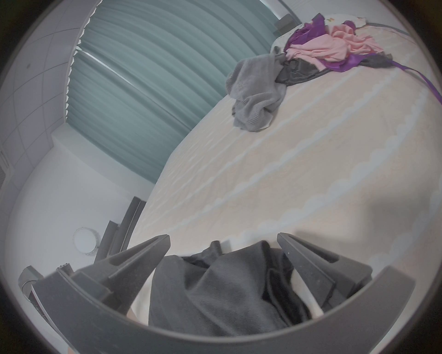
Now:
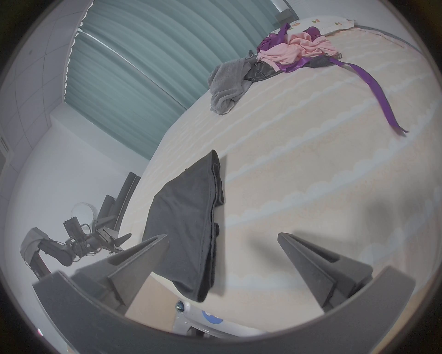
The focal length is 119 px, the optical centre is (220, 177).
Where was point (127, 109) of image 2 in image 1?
[129, 131]
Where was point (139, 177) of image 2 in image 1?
[144, 201]
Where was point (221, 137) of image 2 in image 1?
[277, 174]
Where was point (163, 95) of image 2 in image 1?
[165, 115]
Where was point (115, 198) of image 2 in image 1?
[119, 224]
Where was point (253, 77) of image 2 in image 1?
[288, 78]
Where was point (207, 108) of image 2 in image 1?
[223, 123]
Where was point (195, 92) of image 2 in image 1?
[200, 111]
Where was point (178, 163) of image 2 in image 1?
[189, 209]
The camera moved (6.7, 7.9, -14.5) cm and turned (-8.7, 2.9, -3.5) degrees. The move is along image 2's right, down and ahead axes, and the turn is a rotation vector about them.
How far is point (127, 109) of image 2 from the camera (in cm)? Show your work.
Same point in image 1: (129, 131)
Lens distortion: too large to triangulate
Depth by eye: about 147.4 cm
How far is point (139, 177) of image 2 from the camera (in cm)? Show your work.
Same point in image 1: (144, 201)
Lens distortion: too large to triangulate
Depth by eye: about 226.1 cm
